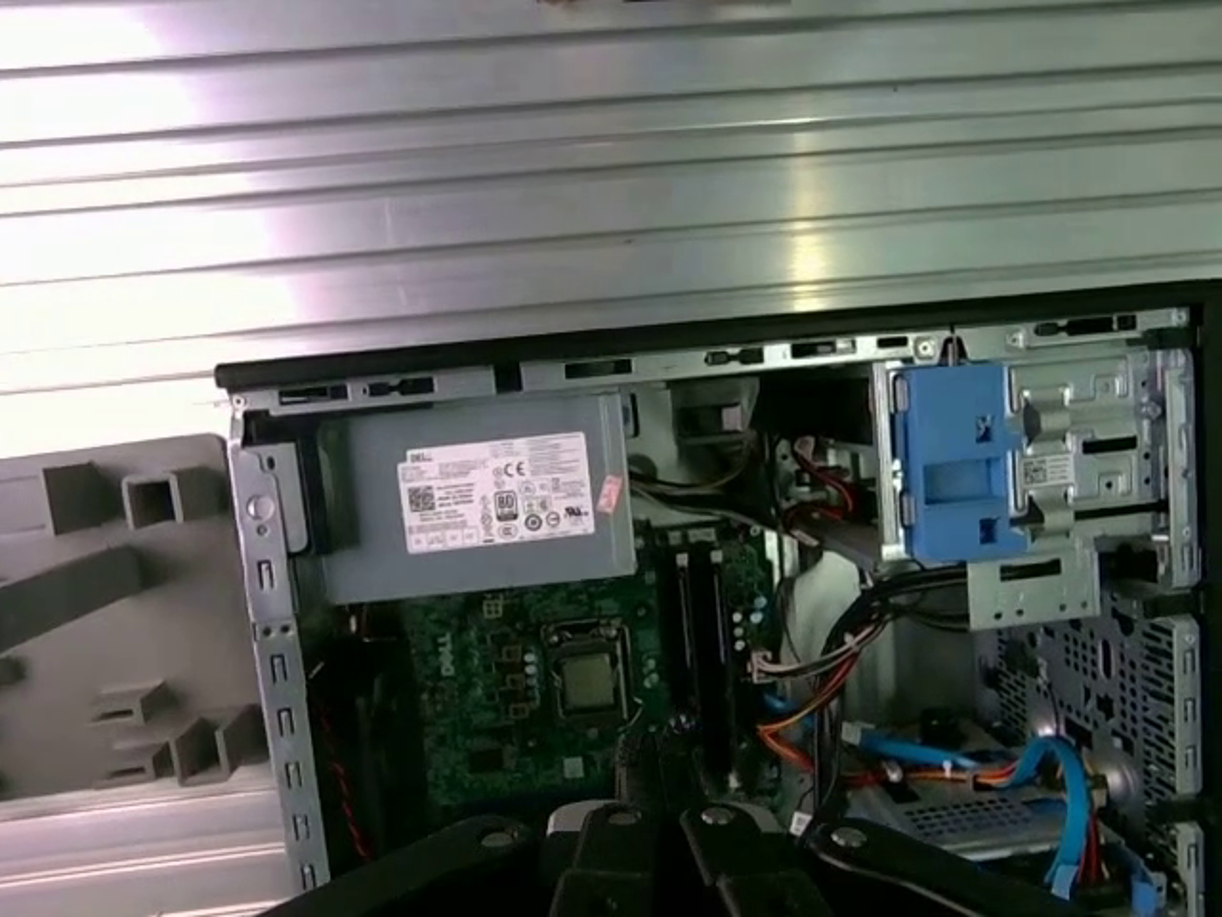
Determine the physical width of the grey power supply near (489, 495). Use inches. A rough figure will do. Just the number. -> 3
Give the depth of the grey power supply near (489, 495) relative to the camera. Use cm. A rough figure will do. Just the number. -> 31
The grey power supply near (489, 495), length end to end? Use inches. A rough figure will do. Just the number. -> 5
